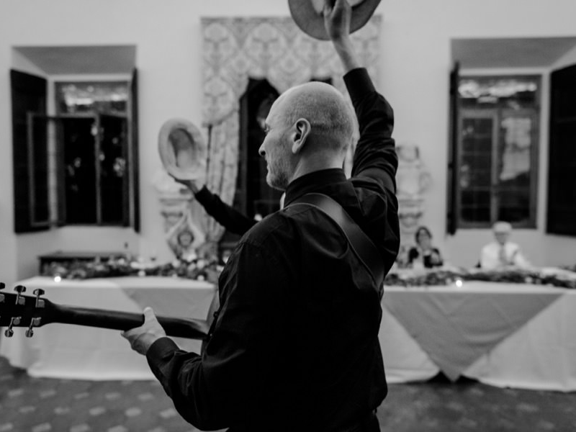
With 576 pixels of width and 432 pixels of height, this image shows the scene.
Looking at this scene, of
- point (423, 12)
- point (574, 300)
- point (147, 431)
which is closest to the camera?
point (147, 431)

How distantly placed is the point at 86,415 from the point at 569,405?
10.8ft

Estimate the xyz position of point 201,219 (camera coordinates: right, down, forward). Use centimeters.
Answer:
(-114, 4, 660)

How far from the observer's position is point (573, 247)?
265 inches

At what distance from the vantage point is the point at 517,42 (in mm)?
6599

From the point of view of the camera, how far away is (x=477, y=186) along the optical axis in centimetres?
756

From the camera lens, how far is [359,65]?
140 centimetres

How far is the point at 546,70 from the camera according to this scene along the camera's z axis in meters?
7.31

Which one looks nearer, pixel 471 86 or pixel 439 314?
pixel 439 314

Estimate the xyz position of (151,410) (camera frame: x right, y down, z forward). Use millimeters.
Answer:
(-929, 1320, 3374)

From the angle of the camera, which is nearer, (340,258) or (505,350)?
(340,258)

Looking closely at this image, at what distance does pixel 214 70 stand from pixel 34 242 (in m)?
3.60

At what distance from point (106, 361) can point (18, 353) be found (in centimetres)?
74

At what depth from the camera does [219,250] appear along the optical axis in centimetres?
682

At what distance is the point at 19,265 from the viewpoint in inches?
267

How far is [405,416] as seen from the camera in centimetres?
329

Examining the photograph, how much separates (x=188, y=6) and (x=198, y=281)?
423 cm

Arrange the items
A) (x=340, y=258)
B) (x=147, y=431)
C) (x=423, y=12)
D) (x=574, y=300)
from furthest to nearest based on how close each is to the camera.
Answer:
(x=423, y=12) > (x=574, y=300) > (x=147, y=431) > (x=340, y=258)

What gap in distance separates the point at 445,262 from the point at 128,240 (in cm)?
466

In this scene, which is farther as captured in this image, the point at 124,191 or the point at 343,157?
the point at 124,191

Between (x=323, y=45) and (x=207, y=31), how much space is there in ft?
5.01

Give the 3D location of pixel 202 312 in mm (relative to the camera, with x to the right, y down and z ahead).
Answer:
(-668, 757, 3885)

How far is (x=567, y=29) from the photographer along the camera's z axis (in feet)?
21.1
